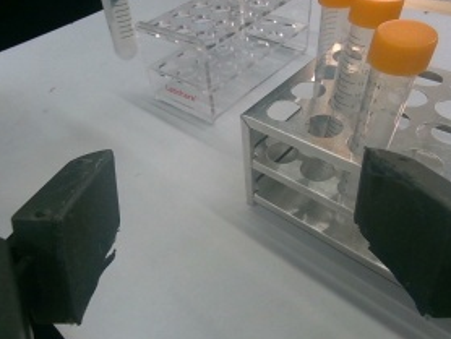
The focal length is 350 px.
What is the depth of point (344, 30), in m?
0.181
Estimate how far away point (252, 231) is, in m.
0.225
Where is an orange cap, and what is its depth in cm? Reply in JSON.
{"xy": [404, 39], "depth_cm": 11.8}
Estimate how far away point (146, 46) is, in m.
0.304
